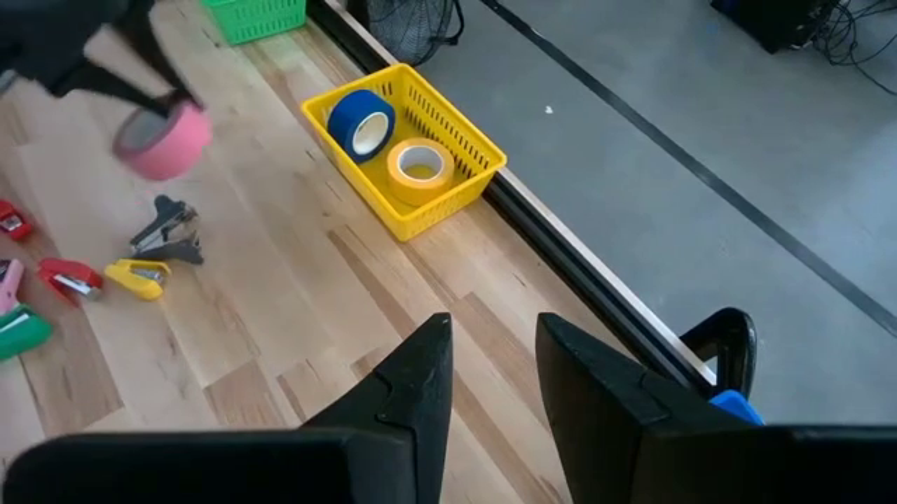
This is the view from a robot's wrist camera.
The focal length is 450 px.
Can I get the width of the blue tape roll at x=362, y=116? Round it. 2 inches
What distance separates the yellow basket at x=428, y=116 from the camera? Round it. 17 inches
